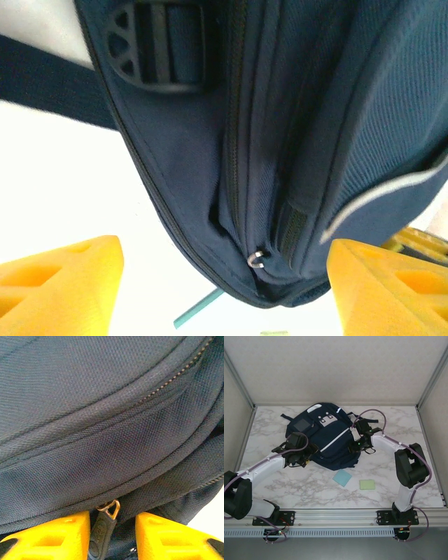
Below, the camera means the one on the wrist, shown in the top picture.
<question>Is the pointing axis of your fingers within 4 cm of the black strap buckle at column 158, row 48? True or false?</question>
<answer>False</answer>
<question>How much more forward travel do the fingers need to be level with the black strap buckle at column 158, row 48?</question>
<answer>Approximately 3.6 cm</answer>
